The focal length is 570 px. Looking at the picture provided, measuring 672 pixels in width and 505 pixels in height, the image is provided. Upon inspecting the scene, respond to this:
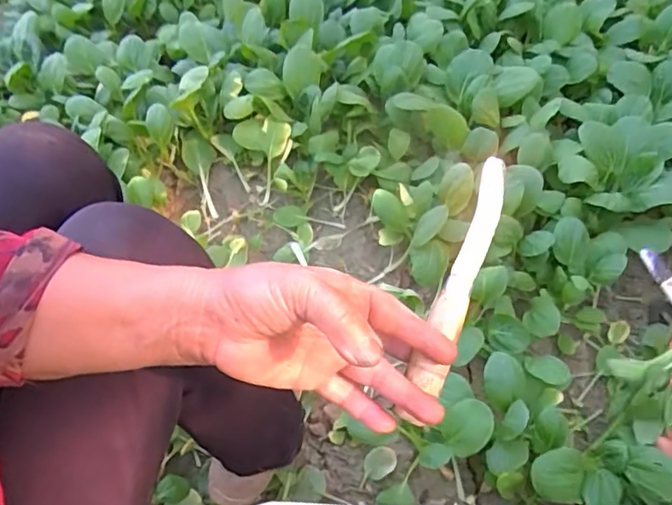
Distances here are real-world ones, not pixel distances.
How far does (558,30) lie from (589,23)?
0.06 m

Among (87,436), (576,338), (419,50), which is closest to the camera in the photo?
(87,436)

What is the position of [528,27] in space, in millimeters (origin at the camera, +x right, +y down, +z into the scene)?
(387, -452, 1141)

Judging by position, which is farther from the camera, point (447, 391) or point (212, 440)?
point (447, 391)

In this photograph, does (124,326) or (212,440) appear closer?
(124,326)

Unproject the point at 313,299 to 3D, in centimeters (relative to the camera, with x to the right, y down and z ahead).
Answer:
(-1.1, 2.4, 28.9)

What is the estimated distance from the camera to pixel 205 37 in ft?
3.40

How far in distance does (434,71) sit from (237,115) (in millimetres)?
366

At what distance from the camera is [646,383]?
707 millimetres

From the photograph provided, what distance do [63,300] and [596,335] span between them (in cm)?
79.1

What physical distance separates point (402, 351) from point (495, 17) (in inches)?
37.66

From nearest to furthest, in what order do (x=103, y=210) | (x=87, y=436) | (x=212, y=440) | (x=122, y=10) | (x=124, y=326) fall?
(x=124, y=326) < (x=87, y=436) < (x=103, y=210) < (x=212, y=440) < (x=122, y=10)

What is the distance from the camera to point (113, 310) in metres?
0.32

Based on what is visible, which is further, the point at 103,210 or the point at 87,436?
the point at 103,210

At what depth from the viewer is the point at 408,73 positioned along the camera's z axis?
984mm

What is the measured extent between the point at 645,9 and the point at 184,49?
39.22 inches

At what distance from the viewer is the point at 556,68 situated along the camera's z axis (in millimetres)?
1022

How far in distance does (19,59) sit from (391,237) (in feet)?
2.46

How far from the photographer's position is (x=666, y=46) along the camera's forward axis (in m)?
1.21

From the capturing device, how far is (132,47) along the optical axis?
3.354 ft

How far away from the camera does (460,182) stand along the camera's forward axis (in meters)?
0.81

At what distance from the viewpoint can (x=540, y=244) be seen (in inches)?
33.05

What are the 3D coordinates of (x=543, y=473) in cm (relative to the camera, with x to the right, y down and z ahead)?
(24.5, 26.0, 66.9)
